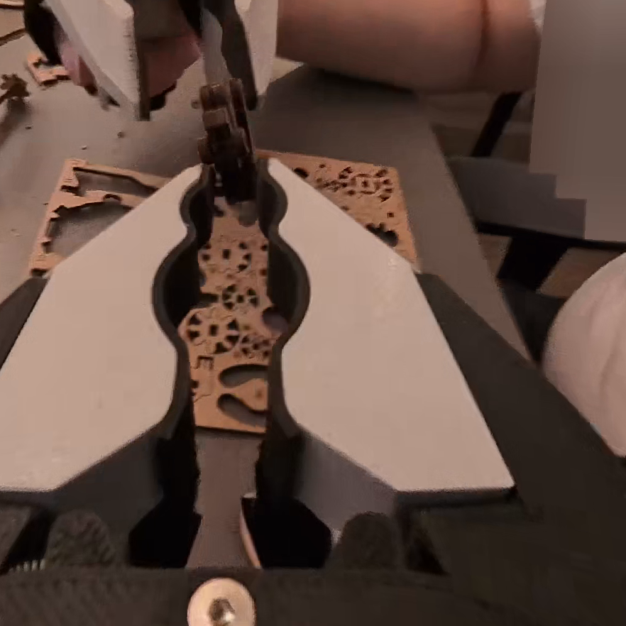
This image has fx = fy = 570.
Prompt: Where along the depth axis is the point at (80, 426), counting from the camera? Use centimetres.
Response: 7.1 centimetres

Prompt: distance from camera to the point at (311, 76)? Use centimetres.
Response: 38.0 centimetres

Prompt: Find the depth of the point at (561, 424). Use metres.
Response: 0.079 metres

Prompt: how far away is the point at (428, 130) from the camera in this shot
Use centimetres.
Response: 37.3 centimetres

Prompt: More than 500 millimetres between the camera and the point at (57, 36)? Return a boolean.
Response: false

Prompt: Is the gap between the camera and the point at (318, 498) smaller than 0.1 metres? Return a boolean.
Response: true

